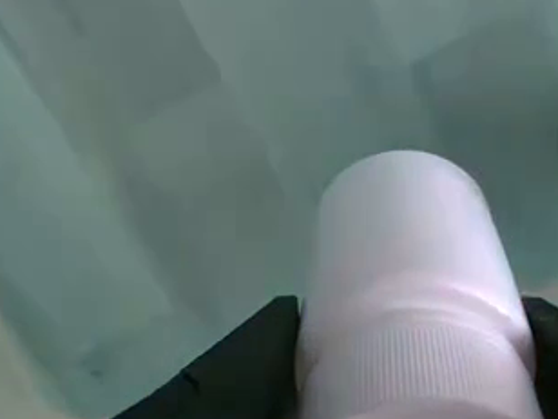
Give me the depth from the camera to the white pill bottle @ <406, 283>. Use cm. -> 8.0 cm
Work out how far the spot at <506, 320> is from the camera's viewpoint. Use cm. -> 8.0 cm
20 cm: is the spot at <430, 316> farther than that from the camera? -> no
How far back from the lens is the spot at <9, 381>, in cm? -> 18.0 cm
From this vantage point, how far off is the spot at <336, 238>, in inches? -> 4.0 in
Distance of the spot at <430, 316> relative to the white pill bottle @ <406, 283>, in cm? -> 0.6 cm
